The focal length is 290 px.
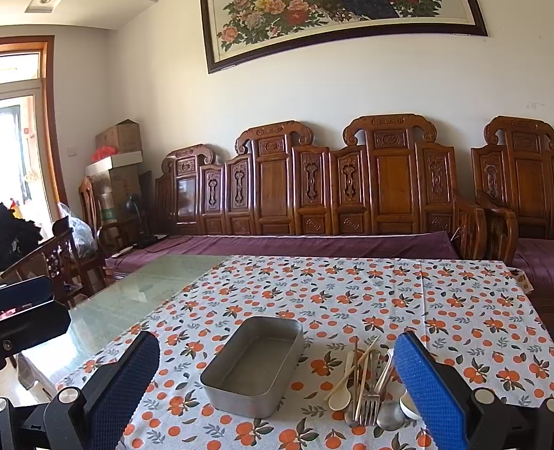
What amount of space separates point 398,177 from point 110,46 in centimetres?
287.6

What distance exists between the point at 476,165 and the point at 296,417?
4.919 ft

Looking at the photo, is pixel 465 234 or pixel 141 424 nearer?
pixel 141 424

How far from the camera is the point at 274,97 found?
1.72 meters

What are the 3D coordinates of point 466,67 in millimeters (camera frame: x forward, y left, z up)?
(1185, -1047, 919)

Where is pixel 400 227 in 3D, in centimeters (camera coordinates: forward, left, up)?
(144.9, -66.0, -0.5)

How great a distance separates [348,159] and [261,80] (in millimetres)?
776

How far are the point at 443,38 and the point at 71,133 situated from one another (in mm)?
2825

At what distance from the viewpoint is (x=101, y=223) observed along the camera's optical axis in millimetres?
1884

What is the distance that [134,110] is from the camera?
221.1 centimetres

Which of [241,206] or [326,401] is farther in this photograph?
[241,206]

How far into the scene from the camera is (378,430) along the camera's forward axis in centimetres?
30.9

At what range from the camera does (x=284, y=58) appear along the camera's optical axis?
1.62 meters

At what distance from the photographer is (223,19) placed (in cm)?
166.5

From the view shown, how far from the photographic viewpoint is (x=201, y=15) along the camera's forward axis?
1.74m

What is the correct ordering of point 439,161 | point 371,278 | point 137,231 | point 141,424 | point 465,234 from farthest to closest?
point 137,231
point 439,161
point 465,234
point 371,278
point 141,424

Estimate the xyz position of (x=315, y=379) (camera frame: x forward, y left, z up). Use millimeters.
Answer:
(437, -67, -261)

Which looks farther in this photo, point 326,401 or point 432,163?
point 432,163

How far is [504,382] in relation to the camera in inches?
12.34

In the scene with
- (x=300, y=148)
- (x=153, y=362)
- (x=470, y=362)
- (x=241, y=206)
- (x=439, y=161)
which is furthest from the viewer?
(x=241, y=206)

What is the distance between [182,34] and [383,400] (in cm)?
248.8

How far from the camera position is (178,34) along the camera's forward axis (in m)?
1.85

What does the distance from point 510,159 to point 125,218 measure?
2.55 meters
